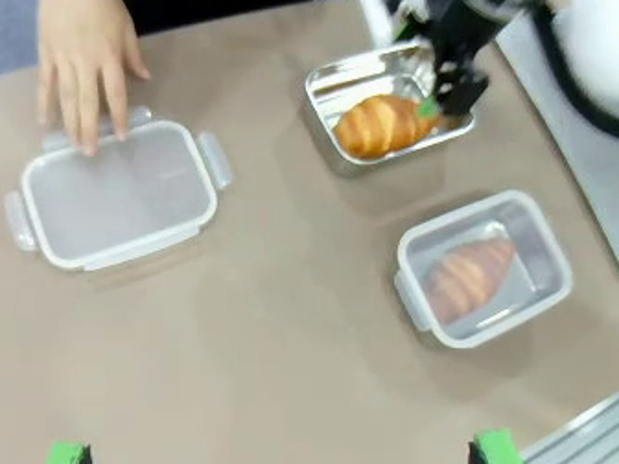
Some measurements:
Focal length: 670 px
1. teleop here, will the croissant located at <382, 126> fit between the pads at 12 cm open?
yes
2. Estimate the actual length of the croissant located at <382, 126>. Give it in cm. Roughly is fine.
approx. 10 cm
